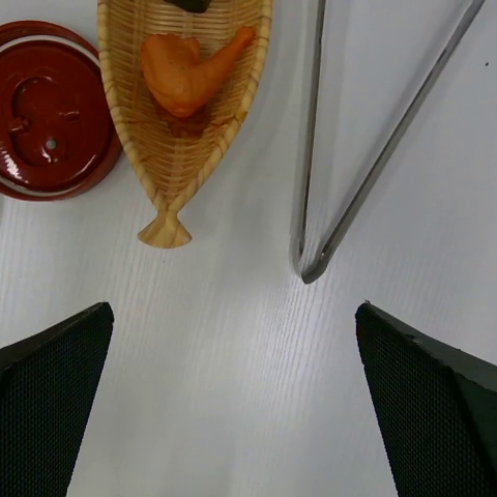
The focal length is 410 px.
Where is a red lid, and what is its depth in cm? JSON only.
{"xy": [28, 116], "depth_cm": 27.9}
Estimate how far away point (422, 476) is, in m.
0.096
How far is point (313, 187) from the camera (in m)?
0.289
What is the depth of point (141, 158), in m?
0.248
